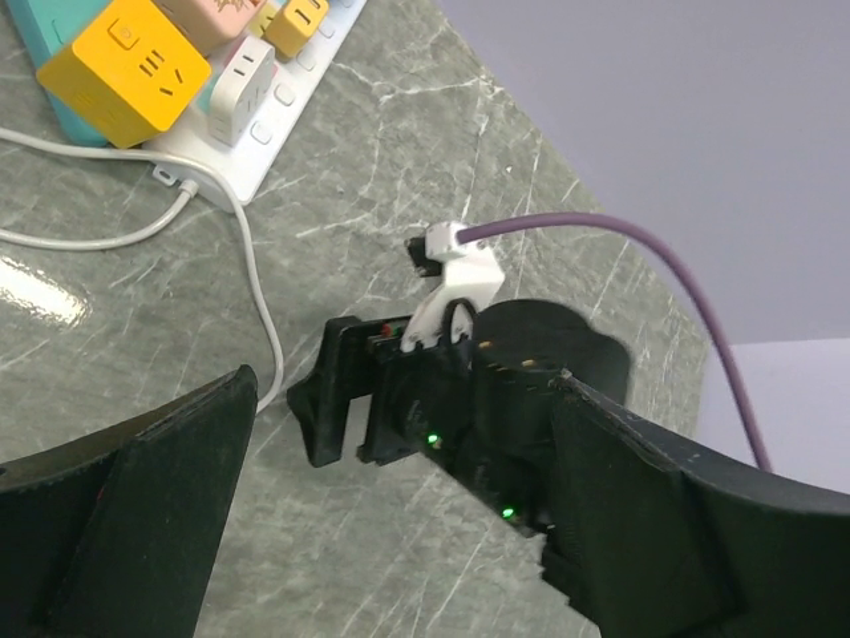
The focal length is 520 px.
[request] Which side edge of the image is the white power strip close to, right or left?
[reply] left
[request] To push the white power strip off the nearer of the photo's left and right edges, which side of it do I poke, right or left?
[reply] right
